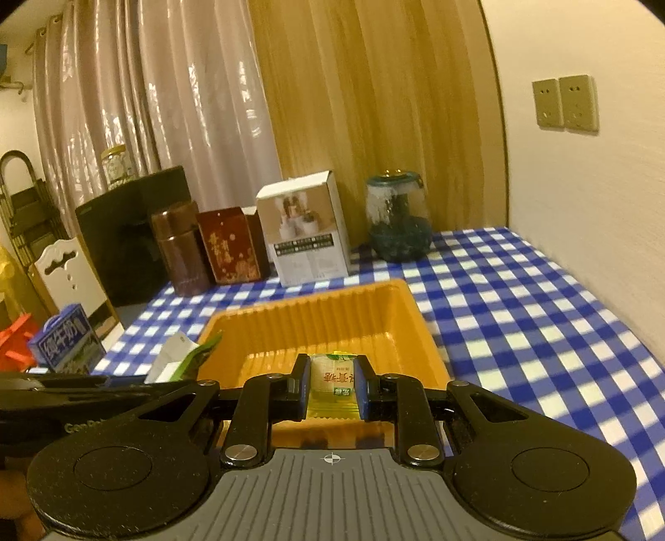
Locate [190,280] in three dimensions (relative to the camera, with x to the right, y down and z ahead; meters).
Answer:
(-0.305, -0.015, 0.624)

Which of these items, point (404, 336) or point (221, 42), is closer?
point (404, 336)

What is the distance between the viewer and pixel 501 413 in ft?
0.23

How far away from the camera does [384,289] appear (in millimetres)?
398

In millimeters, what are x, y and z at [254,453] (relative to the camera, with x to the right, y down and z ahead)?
(-16, 34, 56)

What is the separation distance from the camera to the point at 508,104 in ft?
1.67

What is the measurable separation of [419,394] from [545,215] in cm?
59.1

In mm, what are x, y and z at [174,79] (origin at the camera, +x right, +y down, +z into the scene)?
(-821, -1085, 1203)

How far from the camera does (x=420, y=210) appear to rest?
21.45 inches

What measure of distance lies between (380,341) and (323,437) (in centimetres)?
16.5

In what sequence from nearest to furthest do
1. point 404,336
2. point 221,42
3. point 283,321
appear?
point 404,336, point 283,321, point 221,42

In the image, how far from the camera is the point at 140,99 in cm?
120.0

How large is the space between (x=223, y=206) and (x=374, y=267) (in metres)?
1.20

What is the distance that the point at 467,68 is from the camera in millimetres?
500

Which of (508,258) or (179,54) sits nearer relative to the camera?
(508,258)

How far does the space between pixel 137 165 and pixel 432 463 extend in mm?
1843

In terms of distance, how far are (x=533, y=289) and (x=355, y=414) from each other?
1.422ft

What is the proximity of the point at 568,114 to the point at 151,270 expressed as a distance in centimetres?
107.8

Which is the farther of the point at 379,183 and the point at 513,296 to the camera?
the point at 379,183

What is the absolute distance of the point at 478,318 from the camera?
0.40 m

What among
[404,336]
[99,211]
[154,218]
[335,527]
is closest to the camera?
[335,527]

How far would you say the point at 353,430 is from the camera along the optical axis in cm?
26.4

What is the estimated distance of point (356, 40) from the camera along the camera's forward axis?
0.49 meters
